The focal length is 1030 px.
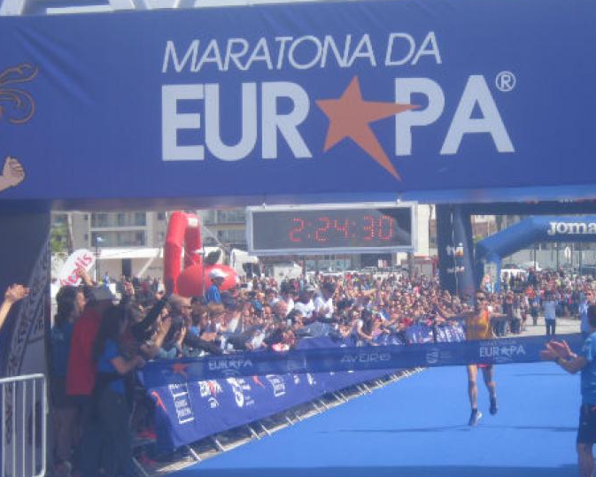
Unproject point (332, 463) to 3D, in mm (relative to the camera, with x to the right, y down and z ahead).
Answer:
(378, 2471, 11205)

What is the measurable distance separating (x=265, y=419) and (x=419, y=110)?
275 inches

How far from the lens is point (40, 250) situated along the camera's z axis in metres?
10.7

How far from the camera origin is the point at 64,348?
10.6 m

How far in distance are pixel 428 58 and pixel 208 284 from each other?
928 centimetres

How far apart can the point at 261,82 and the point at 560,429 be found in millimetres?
6697

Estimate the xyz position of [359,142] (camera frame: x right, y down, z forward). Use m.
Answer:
(0.55, -0.87, 9.29)

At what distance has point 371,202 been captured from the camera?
10.1 metres

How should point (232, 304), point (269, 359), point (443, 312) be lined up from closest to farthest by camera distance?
1. point (269, 359)
2. point (232, 304)
3. point (443, 312)

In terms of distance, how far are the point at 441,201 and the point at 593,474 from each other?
9.98 feet

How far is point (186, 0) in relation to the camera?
965cm

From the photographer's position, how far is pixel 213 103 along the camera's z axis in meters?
9.51

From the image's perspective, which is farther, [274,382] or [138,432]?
[274,382]

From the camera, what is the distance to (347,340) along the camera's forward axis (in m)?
17.6

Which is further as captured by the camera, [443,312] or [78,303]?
[443,312]

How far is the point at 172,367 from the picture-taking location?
10128 millimetres

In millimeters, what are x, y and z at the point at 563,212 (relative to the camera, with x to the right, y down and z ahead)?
(8269, -805, 31682)

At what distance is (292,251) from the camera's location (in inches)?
805

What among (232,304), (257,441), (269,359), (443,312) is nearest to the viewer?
(269,359)

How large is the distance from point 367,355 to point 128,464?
252cm

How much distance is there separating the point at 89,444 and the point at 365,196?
355 cm

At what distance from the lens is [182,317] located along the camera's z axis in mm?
12204

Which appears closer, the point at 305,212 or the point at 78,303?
the point at 78,303
